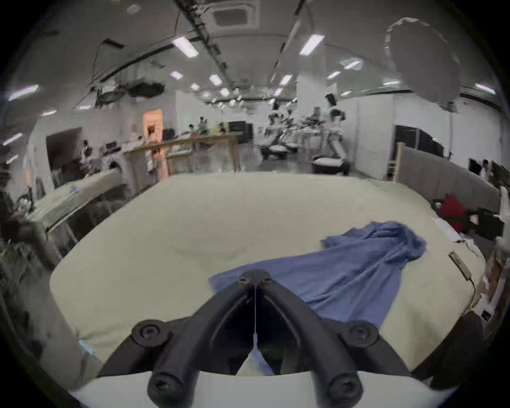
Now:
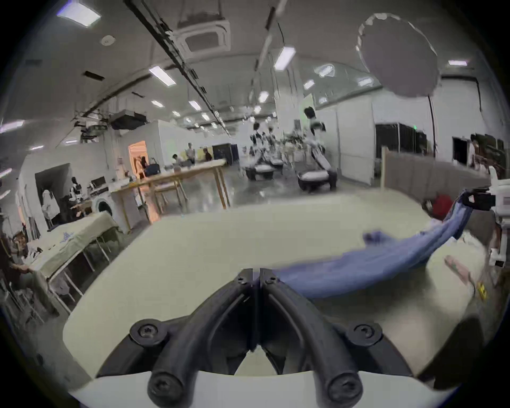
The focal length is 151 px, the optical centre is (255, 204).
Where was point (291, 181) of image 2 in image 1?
[304, 166]
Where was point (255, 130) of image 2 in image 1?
[274, 110]
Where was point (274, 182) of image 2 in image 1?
[288, 164]
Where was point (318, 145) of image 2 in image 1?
[336, 133]
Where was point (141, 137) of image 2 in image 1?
[157, 106]
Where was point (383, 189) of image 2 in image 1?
[395, 183]
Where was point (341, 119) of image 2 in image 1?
[362, 115]
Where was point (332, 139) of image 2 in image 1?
[350, 132]
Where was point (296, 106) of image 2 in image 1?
[317, 94]
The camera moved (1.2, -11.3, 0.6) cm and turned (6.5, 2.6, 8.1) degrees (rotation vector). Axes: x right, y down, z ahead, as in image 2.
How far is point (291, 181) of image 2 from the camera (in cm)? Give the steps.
In image 1: (304, 166)
Lens distortion: small
Corrected for the turn = (304, 166) rotated by (-6.5, -2.6, -8.1) degrees = (291, 178)
Parallax in y = 178 − 181 = -3 px, too small to triangulate
Depth ≈ 343.9 cm
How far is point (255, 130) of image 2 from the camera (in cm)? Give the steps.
In image 1: (274, 110)
Lens distortion: too large to triangulate
Depth ≈ 350.9 cm
